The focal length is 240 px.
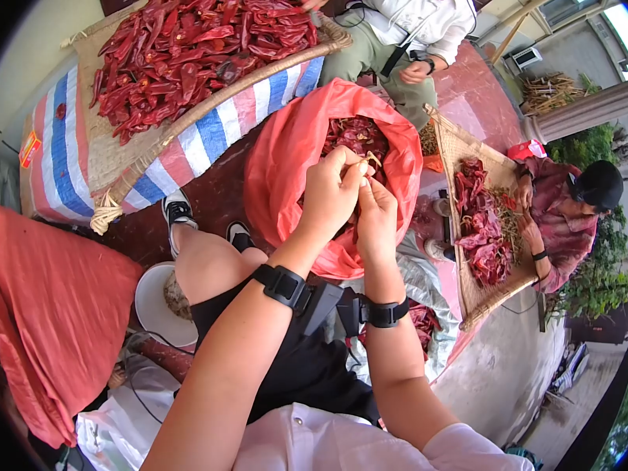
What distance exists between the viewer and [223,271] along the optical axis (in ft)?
0.92

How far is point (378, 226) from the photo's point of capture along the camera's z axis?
285mm

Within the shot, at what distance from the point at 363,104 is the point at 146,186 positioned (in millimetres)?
602

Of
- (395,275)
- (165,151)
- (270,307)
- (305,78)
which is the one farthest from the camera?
(305,78)

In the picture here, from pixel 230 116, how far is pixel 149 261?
627 millimetres

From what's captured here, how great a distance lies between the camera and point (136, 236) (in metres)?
0.75

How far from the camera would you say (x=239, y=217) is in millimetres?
913

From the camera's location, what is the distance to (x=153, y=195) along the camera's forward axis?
1.579 ft

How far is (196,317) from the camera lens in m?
0.31

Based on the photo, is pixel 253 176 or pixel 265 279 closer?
pixel 265 279

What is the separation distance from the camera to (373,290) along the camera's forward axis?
306 mm

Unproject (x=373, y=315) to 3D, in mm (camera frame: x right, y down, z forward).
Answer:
(79, 108, 306)

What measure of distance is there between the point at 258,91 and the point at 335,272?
47.9 centimetres

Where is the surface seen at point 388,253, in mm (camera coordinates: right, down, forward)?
(93, 22, 290)

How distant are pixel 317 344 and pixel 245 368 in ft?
0.53

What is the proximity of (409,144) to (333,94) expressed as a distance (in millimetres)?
256

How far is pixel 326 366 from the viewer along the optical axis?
333mm

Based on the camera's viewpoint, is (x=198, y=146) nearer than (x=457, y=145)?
Yes

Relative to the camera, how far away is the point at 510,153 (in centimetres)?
142.2

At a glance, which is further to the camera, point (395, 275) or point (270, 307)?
point (395, 275)

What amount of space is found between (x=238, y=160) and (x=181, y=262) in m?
0.64

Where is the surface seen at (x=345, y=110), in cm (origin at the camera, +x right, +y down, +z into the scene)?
(8.6, -36.0, 62.4)

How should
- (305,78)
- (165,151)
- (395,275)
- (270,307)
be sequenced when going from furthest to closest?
(305,78) → (165,151) → (395,275) → (270,307)
